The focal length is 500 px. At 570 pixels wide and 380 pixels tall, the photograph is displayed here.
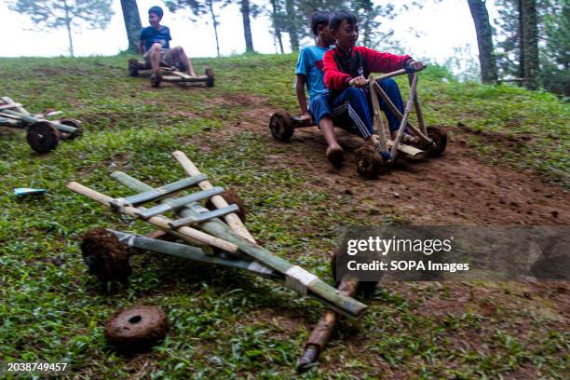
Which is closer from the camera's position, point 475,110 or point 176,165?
point 176,165

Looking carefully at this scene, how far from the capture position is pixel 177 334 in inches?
118

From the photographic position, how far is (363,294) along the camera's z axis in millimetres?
3258

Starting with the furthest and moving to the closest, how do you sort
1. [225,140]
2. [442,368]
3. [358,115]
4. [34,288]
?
1. [225,140]
2. [358,115]
3. [34,288]
4. [442,368]

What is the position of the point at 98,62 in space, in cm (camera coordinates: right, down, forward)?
(-479, -326, 1270)

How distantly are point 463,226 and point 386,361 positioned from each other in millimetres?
1754

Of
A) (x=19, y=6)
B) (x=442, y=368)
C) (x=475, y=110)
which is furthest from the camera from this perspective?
(x=19, y=6)

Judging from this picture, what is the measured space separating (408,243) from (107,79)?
8.50 metres

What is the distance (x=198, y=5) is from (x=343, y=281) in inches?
811

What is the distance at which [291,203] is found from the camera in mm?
4727

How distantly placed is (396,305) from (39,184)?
389 cm

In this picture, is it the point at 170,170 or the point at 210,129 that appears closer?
the point at 170,170

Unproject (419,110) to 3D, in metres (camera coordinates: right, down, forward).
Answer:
(1.45, -0.86, 5.33)

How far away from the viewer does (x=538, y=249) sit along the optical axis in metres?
3.80

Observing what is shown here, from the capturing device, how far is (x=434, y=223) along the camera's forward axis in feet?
13.8

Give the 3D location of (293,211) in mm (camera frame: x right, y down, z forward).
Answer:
(82, 202, 4574)

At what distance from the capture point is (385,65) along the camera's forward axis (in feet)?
18.6

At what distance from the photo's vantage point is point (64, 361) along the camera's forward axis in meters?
2.84

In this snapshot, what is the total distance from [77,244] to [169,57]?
264 inches

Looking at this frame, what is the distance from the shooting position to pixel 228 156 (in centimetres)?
589

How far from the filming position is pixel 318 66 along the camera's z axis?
601 centimetres

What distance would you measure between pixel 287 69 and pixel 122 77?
378 centimetres

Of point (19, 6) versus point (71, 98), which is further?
point (19, 6)
